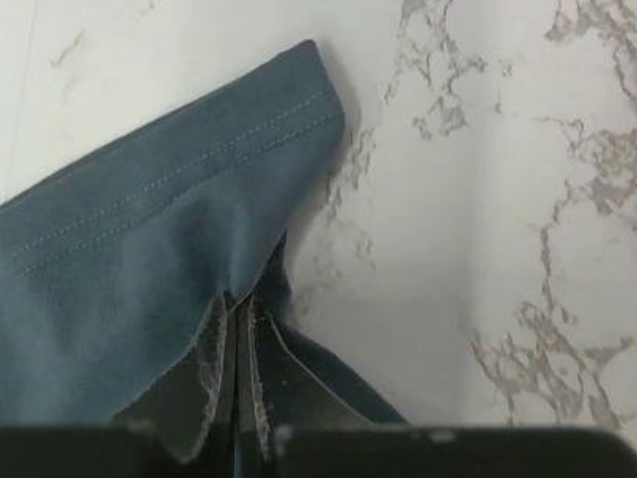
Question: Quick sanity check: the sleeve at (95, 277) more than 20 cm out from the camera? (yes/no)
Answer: no

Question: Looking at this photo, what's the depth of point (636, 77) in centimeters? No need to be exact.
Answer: about 15 cm

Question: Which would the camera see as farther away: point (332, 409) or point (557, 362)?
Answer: point (557, 362)

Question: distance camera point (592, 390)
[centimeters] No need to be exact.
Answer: about 14 cm

